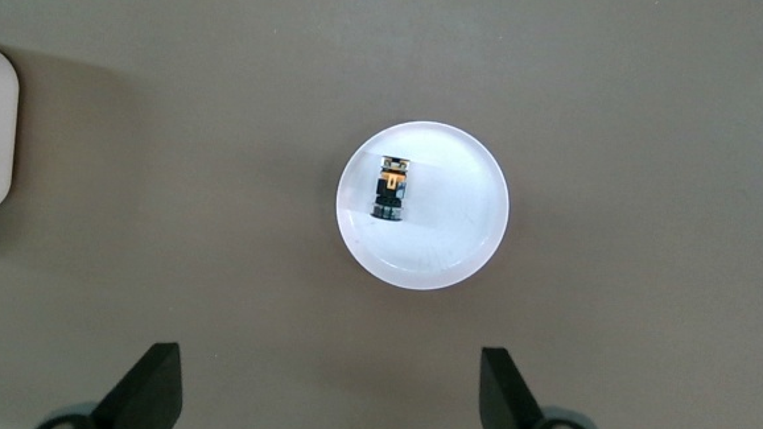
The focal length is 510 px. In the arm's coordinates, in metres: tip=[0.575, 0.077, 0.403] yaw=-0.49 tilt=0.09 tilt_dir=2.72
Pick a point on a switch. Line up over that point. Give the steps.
Switch: pixel (392, 188)
Going straight down, the gripper lands at: (388, 186)
Error right in the image ≈ 0.005 m
Error up in the image ≈ -0.003 m
Image right, in the arm's axes = (cos(yaw), sin(yaw)) = (cos(-0.49), sin(-0.49)) = (0.882, -0.471)
Image up, in the arm's axes = (-sin(yaw), cos(yaw)) = (0.471, 0.882)
Move = error right × image right + error up × image up = 0.005 × (0.882, -0.471) + (-0.003) × (0.471, 0.882) = (0.003, -0.005) m
New position = tip + move = (0.575, 0.077) + (0.003, -0.005) = (0.578, 0.072) m
Distance to move = √(0.003² + (-0.005)²) = 0.006 m
Lined up before the move (within 0.02 m)? 0.006 < 0.02, so yes
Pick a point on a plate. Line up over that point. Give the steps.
Plate: pixel (452, 238)
Going straight down, the gripper lands at: (388, 186)
Error right in the image ≈ 0.069 m
Error up in the image ≈ -0.062 m
Image right, in the arm's axes = (cos(yaw), sin(yaw)) = (cos(-0.49), sin(-0.49)) = (0.882, -0.471)
Image up, in the arm's axes = (-sin(yaw), cos(yaw)) = (0.471, 0.882)
Move = error right × image right + error up × image up = 0.069 × (0.882, -0.471) + (-0.062) × (0.471, 0.882) = (0.032, -0.087) m
New position = tip + move = (0.575, 0.077) + (0.032, -0.087) = (0.607, -0.010) m
Distance to move = √(0.032² + (-0.087)²) = 0.093 m
Lined up before the move (within 0.02 m)? 0.093 ≥ 0.02, so no
